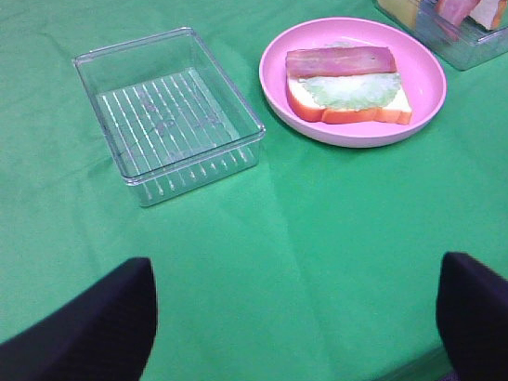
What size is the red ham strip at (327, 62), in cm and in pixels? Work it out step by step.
Physical span: about 12.7 cm
Opposite edges: (286, 64), (393, 59)
Apparent span = sqrt((393 - 286)^2 + (64 - 59)^2) = 107 px
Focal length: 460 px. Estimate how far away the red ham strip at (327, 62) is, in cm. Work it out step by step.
Depth = focal length * physical span / apparent span = 460 * 12.7 / 107 = 54.6 cm
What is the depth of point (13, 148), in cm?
46.3
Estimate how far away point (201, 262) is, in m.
0.392
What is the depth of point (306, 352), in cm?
34.9
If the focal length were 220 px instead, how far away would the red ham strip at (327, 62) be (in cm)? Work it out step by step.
Depth = focal length * physical span / apparent span = 220 * 12.7 / 107 = 26.1 cm
